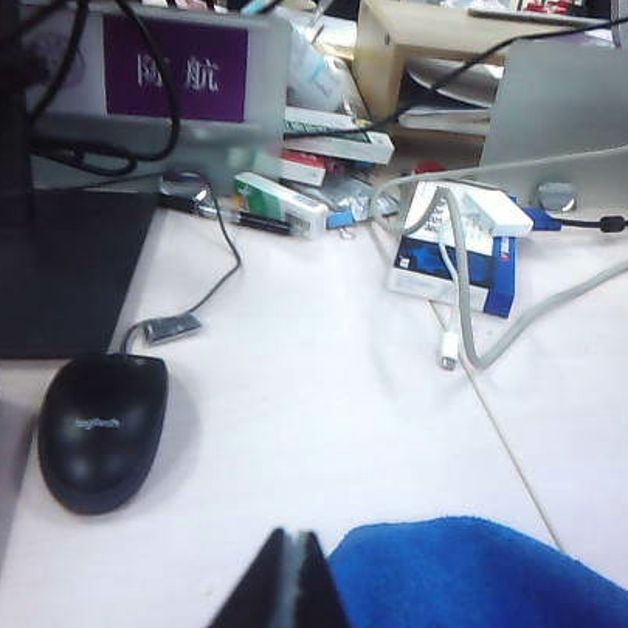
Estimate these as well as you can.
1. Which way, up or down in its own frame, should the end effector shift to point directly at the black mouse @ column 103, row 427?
You'd move down.
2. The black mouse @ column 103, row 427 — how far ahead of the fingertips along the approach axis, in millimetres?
About 199mm along the axis.
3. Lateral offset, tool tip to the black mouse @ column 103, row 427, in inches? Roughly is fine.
My estimate is 5in left.
